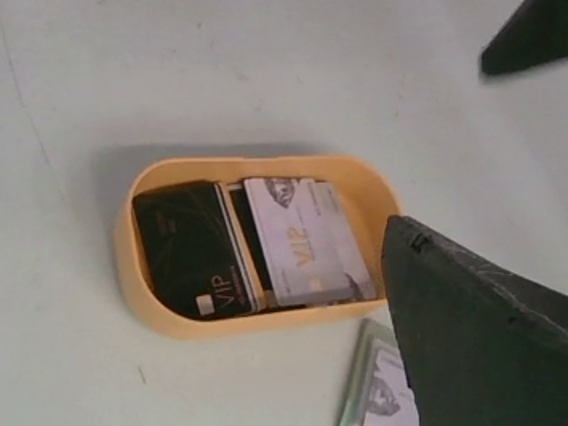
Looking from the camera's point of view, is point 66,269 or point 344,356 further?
point 344,356

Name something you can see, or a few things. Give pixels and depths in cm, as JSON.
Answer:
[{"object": "black card", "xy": [197, 247], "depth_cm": 41.3}, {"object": "whitish card", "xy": [308, 236], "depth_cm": 45.4}]

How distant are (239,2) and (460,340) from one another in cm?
47.1

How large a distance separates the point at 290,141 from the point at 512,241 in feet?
0.644

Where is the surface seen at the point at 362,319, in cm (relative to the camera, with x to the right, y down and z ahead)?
(4.9, 6.9, 47.1)

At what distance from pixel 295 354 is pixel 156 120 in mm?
177

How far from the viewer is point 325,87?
21.50 inches

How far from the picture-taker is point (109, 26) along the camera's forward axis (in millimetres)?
474

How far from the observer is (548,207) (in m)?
0.603

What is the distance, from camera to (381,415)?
1.441 feet

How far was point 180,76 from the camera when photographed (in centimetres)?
48.4

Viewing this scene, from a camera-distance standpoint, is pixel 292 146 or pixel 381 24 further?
pixel 381 24

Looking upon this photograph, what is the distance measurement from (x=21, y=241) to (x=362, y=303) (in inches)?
8.53

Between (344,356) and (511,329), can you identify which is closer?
(511,329)

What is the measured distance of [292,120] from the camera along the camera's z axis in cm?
51.5

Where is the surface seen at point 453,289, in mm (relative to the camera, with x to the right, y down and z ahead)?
(27, 12, 118)

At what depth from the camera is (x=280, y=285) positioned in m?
0.426

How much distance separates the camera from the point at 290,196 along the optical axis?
0.459 m
